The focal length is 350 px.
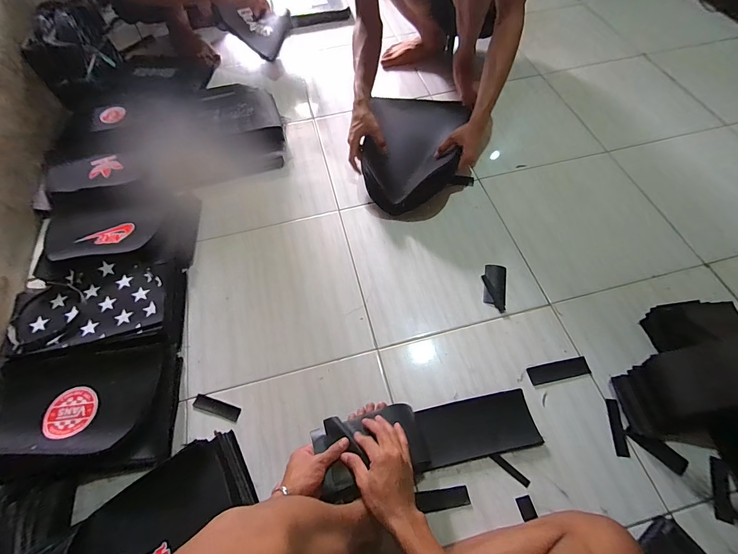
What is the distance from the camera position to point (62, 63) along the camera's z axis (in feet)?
3.566

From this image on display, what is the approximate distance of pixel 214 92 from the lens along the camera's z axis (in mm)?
1169

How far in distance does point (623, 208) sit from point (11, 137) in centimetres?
158.4

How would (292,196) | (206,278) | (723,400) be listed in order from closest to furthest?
1. (723,400)
2. (206,278)
3. (292,196)

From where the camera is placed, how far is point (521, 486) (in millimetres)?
604

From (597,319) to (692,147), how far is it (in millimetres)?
631

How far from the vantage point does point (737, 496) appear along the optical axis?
58.2cm

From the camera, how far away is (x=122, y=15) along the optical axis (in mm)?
1198

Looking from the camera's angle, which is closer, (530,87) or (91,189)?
(91,189)

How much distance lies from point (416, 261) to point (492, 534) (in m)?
0.539

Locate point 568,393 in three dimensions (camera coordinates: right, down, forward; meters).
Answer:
(0.391, 0.229, 0.681)

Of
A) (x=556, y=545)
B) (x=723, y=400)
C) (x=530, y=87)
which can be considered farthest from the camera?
(x=530, y=87)

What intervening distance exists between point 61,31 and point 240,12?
55.5cm

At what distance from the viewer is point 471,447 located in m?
0.637

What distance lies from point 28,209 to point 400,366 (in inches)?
40.51

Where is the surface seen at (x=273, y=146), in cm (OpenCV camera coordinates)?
(-28.2, -38.3, 102.3)

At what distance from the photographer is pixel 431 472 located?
2.021 feet

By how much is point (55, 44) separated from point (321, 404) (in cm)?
135.9

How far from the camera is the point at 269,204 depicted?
3.091 feet

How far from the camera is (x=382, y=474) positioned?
1.591 feet

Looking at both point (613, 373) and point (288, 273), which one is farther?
point (288, 273)

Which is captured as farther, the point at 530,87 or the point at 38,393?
the point at 530,87

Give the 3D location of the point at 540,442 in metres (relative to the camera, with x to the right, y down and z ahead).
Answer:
(0.315, 0.303, 0.637)
